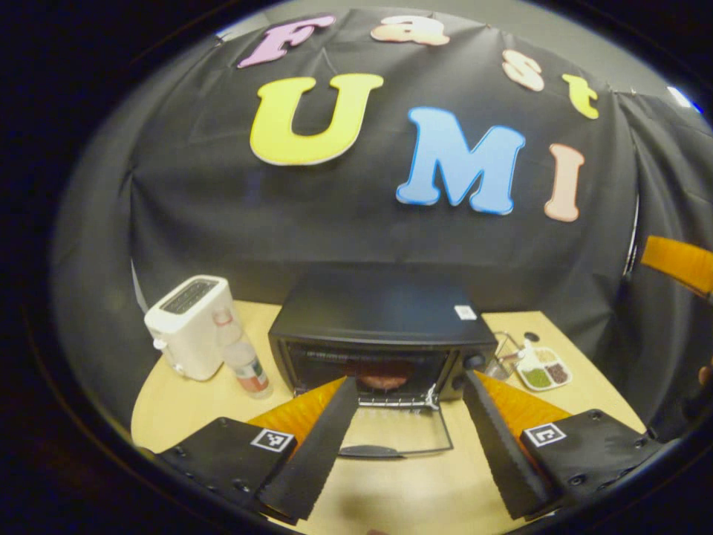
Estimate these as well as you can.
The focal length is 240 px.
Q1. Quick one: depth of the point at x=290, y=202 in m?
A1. 0.594

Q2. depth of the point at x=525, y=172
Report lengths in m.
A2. 0.528

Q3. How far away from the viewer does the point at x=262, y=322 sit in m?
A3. 0.637

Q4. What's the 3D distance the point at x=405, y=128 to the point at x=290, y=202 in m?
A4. 0.369

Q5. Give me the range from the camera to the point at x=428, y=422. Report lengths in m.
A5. 0.326

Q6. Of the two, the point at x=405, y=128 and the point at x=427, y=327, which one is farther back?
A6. point at x=405, y=128

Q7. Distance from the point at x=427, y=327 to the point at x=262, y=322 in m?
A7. 0.493

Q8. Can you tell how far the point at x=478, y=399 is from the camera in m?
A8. 0.097

